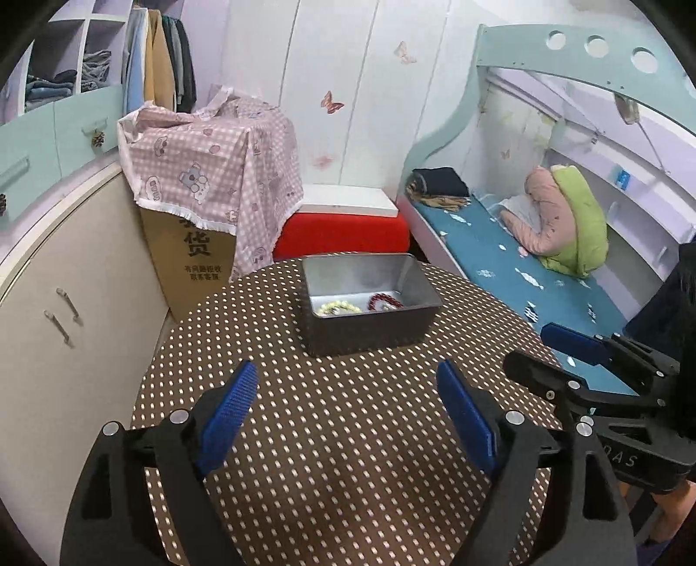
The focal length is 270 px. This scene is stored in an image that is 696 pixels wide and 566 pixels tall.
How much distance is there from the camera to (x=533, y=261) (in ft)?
3.972

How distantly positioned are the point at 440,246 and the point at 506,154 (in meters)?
1.086

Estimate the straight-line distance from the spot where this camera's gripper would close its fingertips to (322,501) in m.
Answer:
0.151

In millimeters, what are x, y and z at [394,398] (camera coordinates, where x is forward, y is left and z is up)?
(266, -47, -112)

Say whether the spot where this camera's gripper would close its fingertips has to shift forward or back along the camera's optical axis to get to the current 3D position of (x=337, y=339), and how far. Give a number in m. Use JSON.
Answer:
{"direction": "forward", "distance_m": 0.142}

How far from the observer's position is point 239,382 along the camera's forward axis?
0.097m

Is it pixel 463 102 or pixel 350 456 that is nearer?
pixel 350 456

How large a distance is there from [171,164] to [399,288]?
2.481ft

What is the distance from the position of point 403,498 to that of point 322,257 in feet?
0.885

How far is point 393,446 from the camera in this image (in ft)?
0.740

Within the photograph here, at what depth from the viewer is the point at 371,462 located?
0.690ft

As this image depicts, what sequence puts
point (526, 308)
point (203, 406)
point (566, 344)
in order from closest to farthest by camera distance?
point (203, 406)
point (566, 344)
point (526, 308)

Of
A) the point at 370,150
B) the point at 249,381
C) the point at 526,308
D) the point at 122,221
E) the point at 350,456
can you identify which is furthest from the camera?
the point at 370,150

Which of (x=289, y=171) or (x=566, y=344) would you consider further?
(x=289, y=171)

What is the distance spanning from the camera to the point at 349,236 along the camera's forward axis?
1388 mm

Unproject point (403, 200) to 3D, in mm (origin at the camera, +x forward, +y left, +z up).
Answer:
(1575, -330, 567)

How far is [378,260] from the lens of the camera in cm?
33.8

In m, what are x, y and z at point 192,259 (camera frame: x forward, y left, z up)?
(0.885, 0.592, 0.123)

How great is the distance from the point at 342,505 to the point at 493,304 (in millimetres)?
373

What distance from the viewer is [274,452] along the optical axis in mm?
206

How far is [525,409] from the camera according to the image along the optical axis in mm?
262

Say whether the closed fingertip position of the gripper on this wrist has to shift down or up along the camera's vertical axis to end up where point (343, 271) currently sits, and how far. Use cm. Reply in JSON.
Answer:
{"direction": "up", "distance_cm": 6.1}

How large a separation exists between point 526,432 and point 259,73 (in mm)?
1585

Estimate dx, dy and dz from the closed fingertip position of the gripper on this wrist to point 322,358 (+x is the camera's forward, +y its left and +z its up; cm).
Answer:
(15.8, 2.9, -3.8)

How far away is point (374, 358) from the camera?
0.300m

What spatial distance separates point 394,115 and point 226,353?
153.9cm

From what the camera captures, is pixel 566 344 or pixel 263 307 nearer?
pixel 566 344
